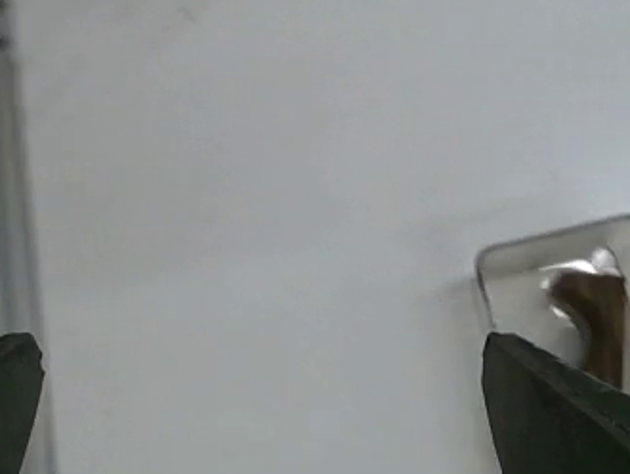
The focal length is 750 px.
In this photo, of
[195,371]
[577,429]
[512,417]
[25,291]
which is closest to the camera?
[577,429]

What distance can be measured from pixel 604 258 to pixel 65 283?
30.4 centimetres

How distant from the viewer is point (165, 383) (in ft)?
1.373

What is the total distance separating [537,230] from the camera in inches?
15.86

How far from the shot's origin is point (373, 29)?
0.443 m

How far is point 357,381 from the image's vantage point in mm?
401

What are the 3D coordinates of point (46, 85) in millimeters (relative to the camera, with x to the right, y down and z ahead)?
(-171, -97, 473)

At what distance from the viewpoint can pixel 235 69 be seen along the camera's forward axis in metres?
0.453

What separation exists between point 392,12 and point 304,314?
0.183 m

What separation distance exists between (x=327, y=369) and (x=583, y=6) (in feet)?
0.807

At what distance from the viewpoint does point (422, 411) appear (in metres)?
0.392

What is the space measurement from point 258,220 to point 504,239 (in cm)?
13.7

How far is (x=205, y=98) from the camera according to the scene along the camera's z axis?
452 millimetres

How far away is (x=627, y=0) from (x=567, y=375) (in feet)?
1.202

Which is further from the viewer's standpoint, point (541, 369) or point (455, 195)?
point (455, 195)

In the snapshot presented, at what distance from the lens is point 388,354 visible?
402 millimetres

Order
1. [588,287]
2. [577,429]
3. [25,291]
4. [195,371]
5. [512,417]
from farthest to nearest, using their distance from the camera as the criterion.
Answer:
1. [25,291]
2. [195,371]
3. [588,287]
4. [512,417]
5. [577,429]

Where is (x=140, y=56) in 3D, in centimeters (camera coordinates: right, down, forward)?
(-10.9, -11.2, 46.6)

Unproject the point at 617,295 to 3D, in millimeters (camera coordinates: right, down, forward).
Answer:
(154, 30, 386)

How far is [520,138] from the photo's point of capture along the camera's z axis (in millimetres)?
415

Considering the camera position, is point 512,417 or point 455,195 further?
point 455,195

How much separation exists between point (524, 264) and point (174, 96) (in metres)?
0.227

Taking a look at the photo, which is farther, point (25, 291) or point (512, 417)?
point (25, 291)
